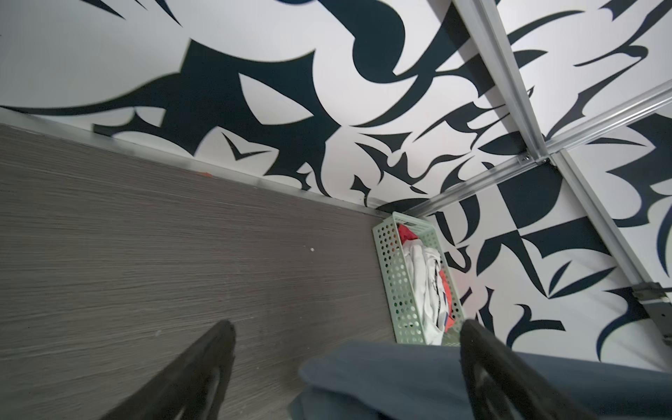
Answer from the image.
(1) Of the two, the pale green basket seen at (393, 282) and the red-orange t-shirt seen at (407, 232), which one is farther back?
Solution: the red-orange t-shirt
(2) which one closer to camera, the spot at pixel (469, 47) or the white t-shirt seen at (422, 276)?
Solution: the spot at pixel (469, 47)
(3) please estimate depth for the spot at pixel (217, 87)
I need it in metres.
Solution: 0.312 metres
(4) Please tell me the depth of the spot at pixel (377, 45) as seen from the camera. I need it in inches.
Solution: 12.0 inches
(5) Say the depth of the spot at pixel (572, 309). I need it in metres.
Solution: 0.522 metres
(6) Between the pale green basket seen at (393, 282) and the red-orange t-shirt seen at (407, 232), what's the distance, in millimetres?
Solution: 174 millimetres
